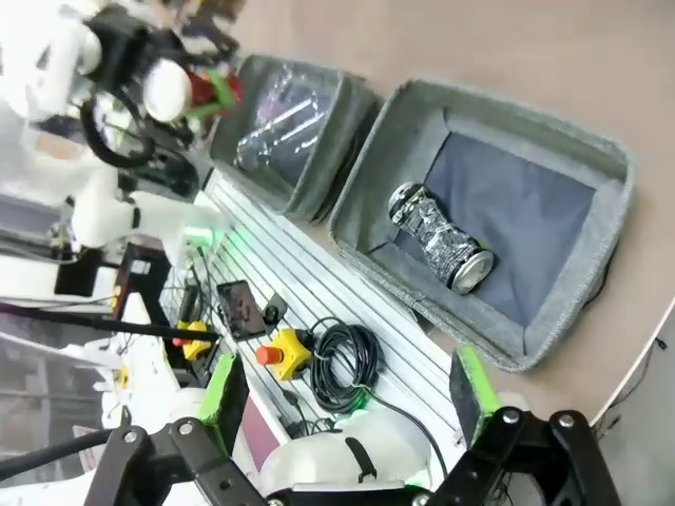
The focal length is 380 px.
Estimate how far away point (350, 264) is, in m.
0.435
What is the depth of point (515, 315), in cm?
36.6
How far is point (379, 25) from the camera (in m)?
0.577
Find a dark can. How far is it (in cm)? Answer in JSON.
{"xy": [460, 263], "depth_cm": 37.5}
